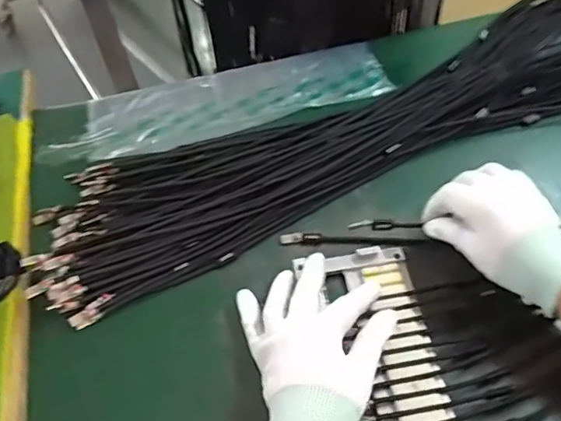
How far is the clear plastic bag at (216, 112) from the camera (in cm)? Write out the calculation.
Opposite edges: (41, 148), (386, 71)
Physical span: about 40.6 cm
Span in the image = sqrt((386 - 41)^2 + (148 - 71)^2) = 353 px
Focal length: about 520 px
Depth = focal length * physical span / span in the image = 520 * 40.6 / 353 = 59.8 cm
